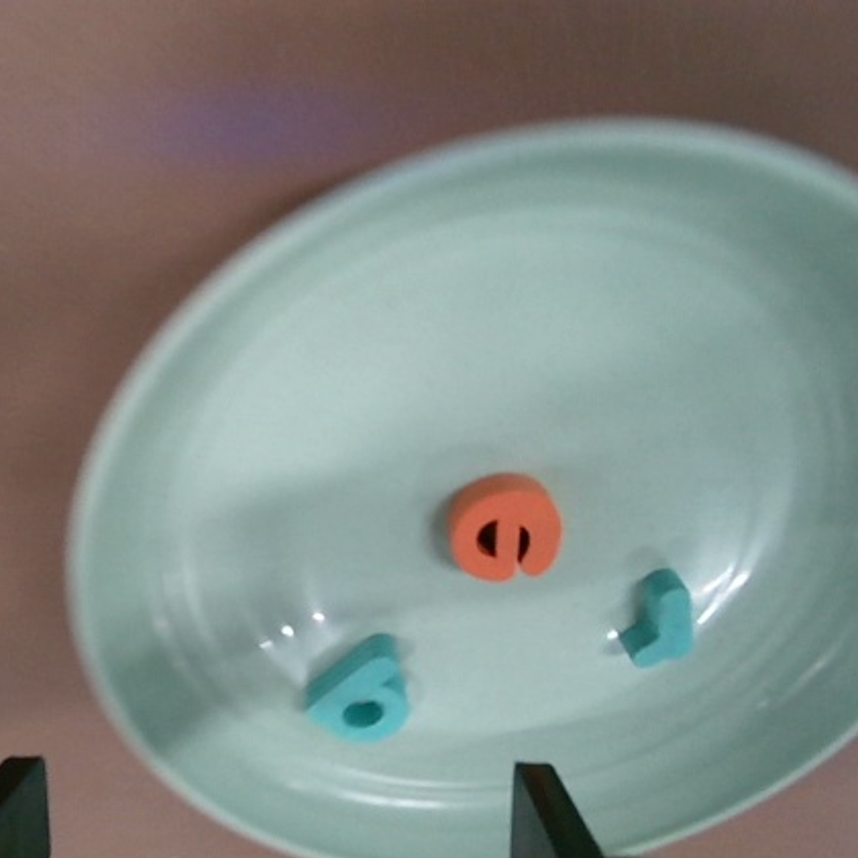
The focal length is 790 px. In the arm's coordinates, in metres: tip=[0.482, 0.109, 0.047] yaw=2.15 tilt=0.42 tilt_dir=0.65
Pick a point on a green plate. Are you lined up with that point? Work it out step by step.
Green plate: pixel (294, 410)
Where the gripper would land: (289, 637)
Gap right in the picture: about 0.003 m
Gap up in the picture: about 0.065 m
Picture right, in the arm's axes = (cos(yaw), sin(yaw)) = (cos(2.15), sin(2.15)) = (-0.547, 0.837)
Picture up, in the arm's axes = (-sin(yaw), cos(yaw)) = (-0.837, -0.547)
Move = gap right * picture right + gap up * picture up = 0.003 * (-0.547, 0.837) + 0.065 * (-0.837, -0.547) = (-0.056, -0.033) m
Target = tip + move = (0.482, 0.109) + (-0.056, -0.033) = (0.426, 0.076) m
Length of the move = sqrt((-0.056)^2 + (-0.033)^2) = 0.065 m
Lined up (within 0.02 m)? 0.065 >= 0.02, so no
